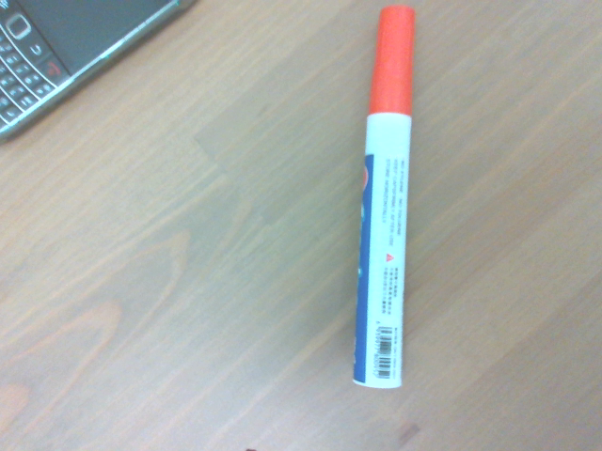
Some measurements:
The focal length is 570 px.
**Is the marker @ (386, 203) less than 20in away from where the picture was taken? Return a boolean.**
true

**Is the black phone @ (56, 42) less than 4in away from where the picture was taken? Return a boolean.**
false

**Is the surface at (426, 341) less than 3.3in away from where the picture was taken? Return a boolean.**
false

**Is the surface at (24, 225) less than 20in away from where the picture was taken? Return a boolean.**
true

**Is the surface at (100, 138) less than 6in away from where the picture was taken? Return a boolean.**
false

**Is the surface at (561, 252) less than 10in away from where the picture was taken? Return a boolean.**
true

